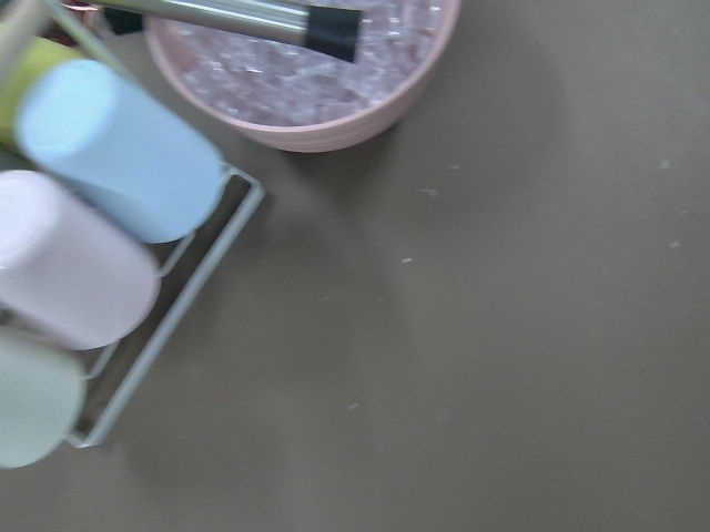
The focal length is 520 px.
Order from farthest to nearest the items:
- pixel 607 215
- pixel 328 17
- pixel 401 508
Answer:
pixel 607 215 > pixel 401 508 > pixel 328 17

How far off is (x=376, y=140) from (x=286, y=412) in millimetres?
212

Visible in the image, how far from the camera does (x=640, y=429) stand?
0.324 m

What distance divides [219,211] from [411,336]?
17.5cm

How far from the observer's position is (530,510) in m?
0.321

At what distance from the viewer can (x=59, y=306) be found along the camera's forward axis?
0.862 feet

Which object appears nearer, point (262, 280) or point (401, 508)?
point (401, 508)

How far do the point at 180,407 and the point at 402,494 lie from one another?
0.165 meters

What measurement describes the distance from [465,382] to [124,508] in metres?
0.249

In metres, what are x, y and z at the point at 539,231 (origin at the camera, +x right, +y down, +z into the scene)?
(0.130, -0.027, 0.364)

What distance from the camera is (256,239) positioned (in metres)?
0.390

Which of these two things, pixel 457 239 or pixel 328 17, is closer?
pixel 328 17

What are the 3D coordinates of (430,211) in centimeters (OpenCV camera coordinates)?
(5.5, -4.2, 37.8)

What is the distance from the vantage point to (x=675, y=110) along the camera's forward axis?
14.69 inches

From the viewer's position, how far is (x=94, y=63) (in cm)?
25.9

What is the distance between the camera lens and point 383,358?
357 millimetres

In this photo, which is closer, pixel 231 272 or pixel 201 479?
pixel 201 479

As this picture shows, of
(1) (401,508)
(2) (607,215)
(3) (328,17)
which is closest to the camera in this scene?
(3) (328,17)

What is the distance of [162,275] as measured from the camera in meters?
0.390

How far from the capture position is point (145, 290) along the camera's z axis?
30.4 cm

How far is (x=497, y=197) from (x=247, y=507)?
0.275 meters

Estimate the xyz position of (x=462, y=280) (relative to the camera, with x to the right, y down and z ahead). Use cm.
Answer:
(7.5, 0.8, 36.3)

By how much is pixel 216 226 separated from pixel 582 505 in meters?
0.314
